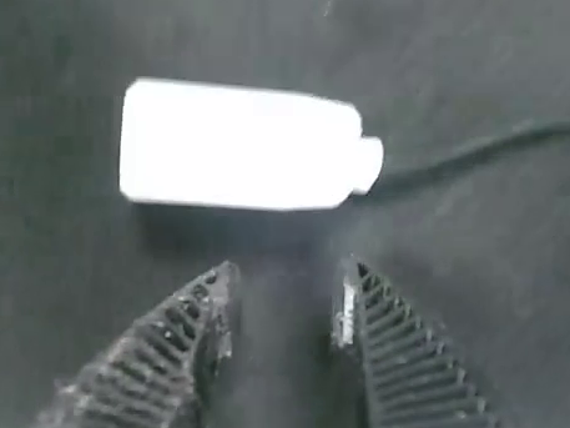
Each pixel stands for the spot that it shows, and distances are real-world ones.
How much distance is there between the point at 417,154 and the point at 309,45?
3.9cm

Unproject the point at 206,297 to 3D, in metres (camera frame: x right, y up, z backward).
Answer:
(-0.016, -0.017, -0.115)

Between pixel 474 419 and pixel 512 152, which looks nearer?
pixel 474 419

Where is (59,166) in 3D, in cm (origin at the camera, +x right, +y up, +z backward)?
(-5.6, 1.2, -14.2)

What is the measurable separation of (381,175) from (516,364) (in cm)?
6.7

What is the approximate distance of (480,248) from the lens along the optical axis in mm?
154

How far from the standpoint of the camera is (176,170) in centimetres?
12.0

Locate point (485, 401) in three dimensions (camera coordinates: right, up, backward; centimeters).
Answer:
(3.2, -2.9, -9.0)

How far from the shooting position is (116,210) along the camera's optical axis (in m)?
0.145

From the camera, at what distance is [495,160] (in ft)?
0.493

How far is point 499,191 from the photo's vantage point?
15.2cm

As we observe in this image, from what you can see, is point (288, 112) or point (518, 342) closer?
point (288, 112)

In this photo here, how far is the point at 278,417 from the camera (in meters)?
0.156

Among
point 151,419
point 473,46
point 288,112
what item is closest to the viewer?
point 151,419

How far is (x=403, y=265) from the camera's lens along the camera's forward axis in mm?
153

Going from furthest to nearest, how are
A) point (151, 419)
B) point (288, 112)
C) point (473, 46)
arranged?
point (473, 46)
point (288, 112)
point (151, 419)

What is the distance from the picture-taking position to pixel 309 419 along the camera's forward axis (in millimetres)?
157

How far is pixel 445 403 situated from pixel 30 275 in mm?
107

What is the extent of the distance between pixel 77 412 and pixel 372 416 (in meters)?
0.044

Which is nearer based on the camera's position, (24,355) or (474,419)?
(474,419)

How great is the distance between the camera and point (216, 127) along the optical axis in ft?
0.393

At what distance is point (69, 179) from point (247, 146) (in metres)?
0.051

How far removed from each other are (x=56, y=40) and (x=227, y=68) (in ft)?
0.136
